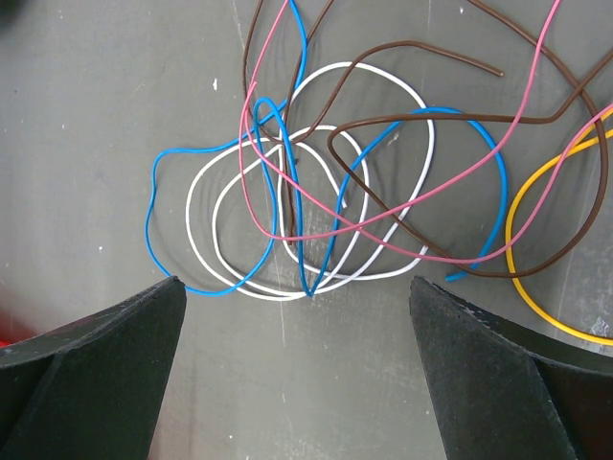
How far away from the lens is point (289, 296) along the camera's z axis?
198 mm

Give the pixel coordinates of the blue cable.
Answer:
(147, 225)

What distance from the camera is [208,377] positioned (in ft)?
0.77

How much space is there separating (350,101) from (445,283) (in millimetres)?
92

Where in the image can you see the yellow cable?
(510, 222)

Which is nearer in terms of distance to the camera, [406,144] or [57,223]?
[406,144]

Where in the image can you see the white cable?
(289, 293)

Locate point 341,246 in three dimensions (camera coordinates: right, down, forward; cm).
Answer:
(1.7, 0.7, 18.2)

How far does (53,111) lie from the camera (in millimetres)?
311

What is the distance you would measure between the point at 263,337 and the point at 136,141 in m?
0.16

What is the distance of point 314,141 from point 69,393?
144mm

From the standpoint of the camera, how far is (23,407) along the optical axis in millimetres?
62

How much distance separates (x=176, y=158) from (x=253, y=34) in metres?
0.09

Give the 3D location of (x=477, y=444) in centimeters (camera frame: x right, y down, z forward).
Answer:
(4.3, 5.3, 9.3)

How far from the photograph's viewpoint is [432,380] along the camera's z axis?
125 millimetres

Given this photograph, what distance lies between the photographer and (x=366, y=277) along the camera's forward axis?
0.572ft

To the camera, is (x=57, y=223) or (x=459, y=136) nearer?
(x=459, y=136)

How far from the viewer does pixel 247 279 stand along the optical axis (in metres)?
0.21

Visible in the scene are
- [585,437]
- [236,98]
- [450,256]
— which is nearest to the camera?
[585,437]

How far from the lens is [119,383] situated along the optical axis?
95 mm
